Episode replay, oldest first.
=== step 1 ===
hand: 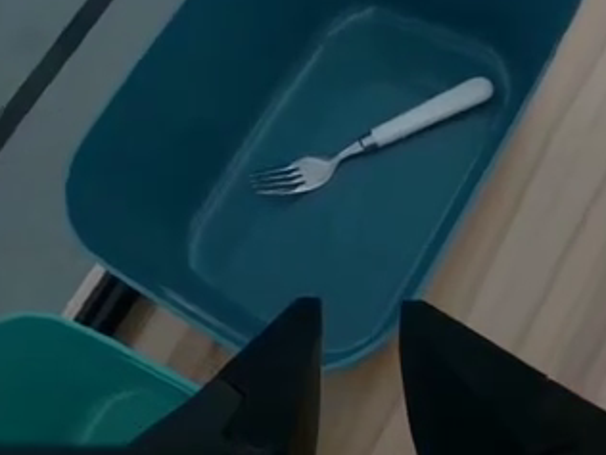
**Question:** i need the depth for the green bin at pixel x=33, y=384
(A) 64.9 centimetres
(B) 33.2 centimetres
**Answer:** (B) 33.2 centimetres

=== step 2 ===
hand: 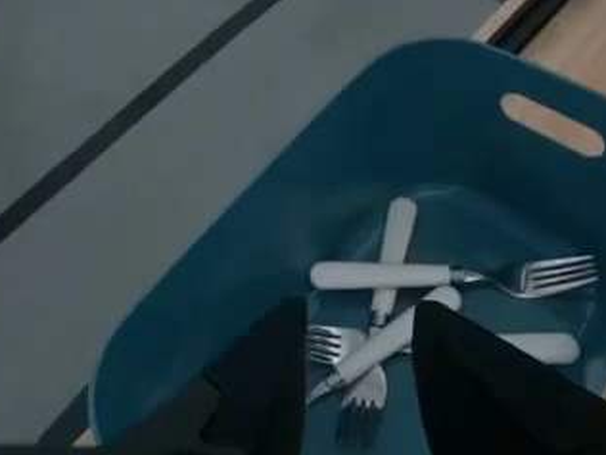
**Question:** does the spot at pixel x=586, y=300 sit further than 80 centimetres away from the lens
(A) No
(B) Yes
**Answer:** (A) No

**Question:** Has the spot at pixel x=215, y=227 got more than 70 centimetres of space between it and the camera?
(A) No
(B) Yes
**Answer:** (A) No

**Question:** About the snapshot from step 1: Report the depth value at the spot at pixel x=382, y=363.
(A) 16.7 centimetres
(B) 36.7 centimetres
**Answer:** (B) 36.7 centimetres

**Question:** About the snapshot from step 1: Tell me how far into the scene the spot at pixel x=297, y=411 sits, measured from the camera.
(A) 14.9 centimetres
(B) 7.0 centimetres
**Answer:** (B) 7.0 centimetres

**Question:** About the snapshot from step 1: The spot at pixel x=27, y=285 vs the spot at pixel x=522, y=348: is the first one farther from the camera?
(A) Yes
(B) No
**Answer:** (A) Yes

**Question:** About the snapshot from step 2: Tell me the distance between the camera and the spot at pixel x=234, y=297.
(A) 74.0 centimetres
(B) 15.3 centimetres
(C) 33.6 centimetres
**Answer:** (C) 33.6 centimetres

